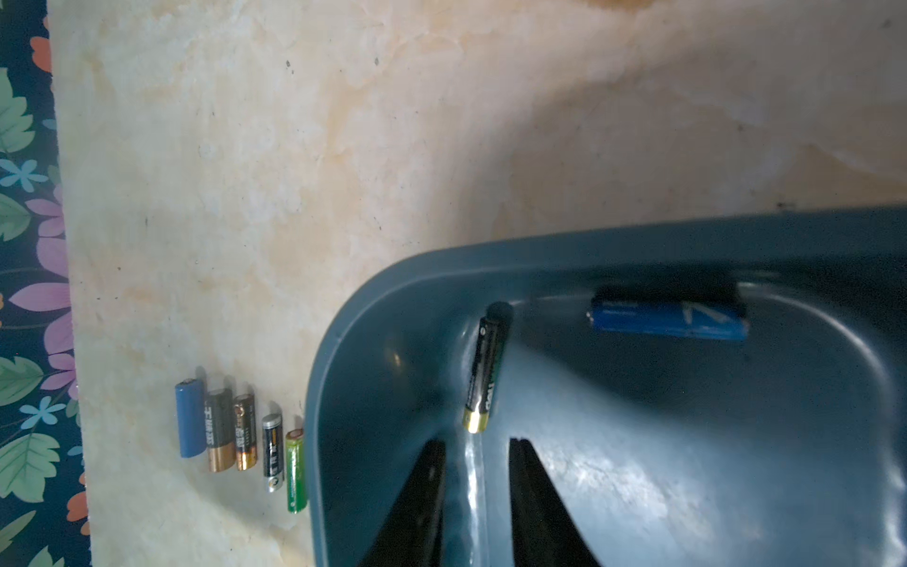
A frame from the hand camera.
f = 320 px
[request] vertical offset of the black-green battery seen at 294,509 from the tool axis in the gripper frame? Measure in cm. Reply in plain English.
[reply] The up/down offset of the black-green battery seen at 294,509 from the tool axis, in the end effector's frame, is 9.6 centimetres down.
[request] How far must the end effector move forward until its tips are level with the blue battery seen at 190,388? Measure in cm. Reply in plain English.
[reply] Measured along the approach axis, the fingertips are short of the blue battery seen at 190,388 by 9.3 centimetres.
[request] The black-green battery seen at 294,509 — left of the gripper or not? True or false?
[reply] True.
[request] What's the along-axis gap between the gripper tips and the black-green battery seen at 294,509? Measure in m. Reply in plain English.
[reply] The gripper's remaining advance to be level with the black-green battery seen at 294,509 is 0.041 metres.
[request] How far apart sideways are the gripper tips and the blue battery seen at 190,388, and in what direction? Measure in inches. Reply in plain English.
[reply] For the fingers to line up with the blue battery seen at 190,388, the hand should shift 7.2 inches to the left.
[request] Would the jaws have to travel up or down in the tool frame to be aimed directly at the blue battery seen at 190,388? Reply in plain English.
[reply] To aim directly at the blue battery seen at 190,388, the end effector must shift, in its own frame, down.
